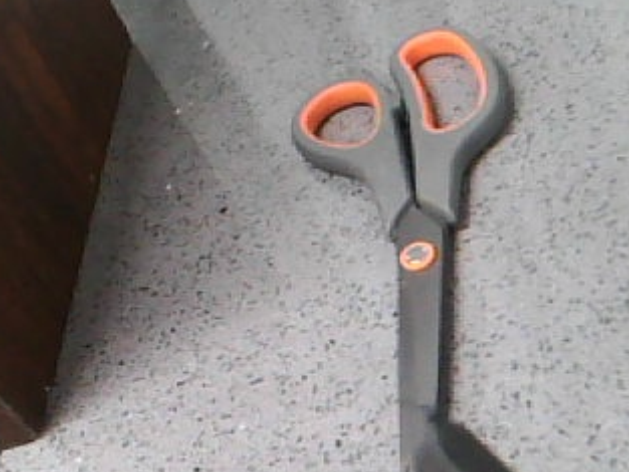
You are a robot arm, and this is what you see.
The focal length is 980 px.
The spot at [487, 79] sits 0.301 m from the camera.
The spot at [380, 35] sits 0.357 m from the camera.
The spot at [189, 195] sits 0.336 m from the camera.
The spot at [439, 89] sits 0.320 m from the camera.
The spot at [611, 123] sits 0.283 m from the camera.
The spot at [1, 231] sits 0.284 m from the camera.
